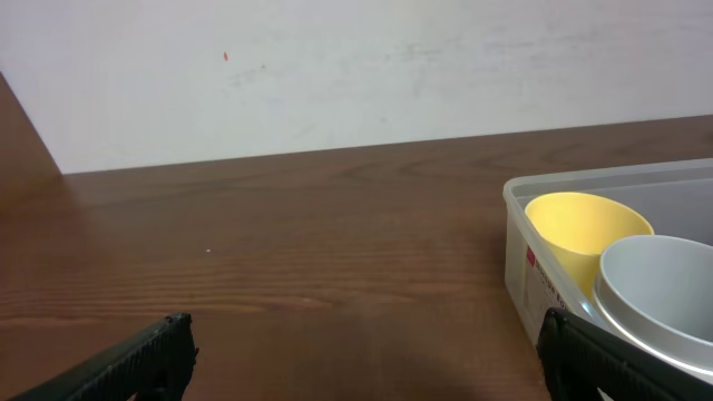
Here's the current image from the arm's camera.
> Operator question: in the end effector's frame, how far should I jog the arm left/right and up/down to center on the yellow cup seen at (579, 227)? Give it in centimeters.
17.1 cm right, 6.9 cm down
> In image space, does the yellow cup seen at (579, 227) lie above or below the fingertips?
above
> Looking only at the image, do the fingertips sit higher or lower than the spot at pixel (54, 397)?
higher
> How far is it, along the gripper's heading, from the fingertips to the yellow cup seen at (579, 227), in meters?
about 0.170 m
